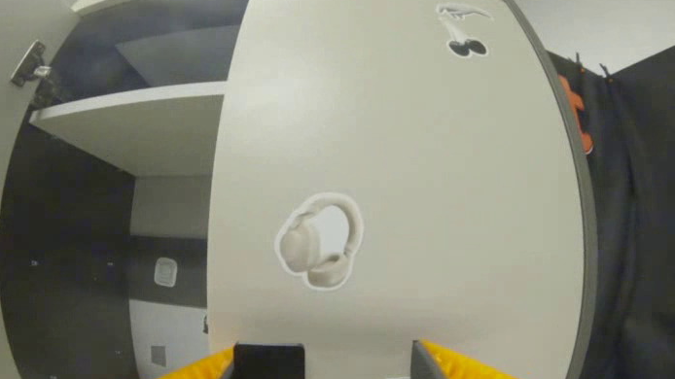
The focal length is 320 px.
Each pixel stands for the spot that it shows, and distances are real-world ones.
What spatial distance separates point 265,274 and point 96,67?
1.309 feet

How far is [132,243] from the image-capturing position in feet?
1.373

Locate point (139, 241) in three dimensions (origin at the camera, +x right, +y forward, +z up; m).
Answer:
(-0.319, 0.422, -0.088)

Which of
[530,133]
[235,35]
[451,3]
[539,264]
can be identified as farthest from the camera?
[235,35]

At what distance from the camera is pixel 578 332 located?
0.535 ft

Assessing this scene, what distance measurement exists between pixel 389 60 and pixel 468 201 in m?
0.116

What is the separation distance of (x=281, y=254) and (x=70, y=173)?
1.096ft

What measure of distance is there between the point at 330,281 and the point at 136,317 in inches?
17.52

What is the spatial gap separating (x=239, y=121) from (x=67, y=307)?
0.350 metres

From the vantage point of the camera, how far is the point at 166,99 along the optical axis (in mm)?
225

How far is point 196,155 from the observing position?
0.365 meters

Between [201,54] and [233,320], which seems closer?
[233,320]

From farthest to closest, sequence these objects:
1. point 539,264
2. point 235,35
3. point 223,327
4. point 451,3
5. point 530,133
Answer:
point 235,35
point 451,3
point 530,133
point 539,264
point 223,327

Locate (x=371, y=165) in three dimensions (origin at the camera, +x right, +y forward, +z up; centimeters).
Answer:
(1.9, 17.0, 1.5)

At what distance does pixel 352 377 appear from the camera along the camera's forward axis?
0.138m

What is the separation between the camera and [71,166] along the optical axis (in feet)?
0.926

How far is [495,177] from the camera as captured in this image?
180 mm

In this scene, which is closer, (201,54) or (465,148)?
(465,148)

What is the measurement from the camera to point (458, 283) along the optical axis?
0.160 meters

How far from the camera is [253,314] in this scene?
0.139 m

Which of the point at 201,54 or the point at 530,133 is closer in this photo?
the point at 530,133

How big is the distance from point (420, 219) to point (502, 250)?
0.060 metres

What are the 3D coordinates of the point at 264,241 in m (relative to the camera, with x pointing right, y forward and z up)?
(-0.037, 0.150, -0.029)
